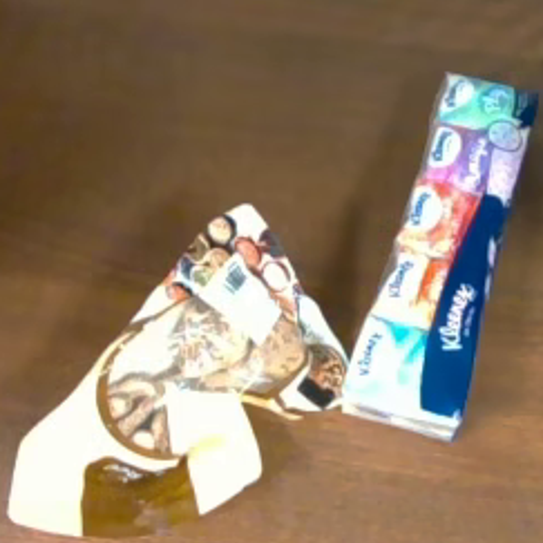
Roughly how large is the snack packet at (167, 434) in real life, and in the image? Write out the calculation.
Physical span ≈ 19.1 cm
Endpoints: (81, 535), (297, 284)
Span in the image = sqrt((297 - 81)^2 + (535 - 284)^2) = 331 px
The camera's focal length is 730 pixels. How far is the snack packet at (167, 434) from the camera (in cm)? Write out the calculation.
Depth = focal length * physical span / span in the image = 730 * 19.1 / 331 = 42.1 cm
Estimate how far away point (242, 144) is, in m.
0.588
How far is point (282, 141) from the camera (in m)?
0.590
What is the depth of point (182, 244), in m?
0.543
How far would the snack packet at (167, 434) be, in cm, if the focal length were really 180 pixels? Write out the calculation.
Depth = focal length * physical span / span in the image = 180 * 19.1 / 331 = 10.4 cm
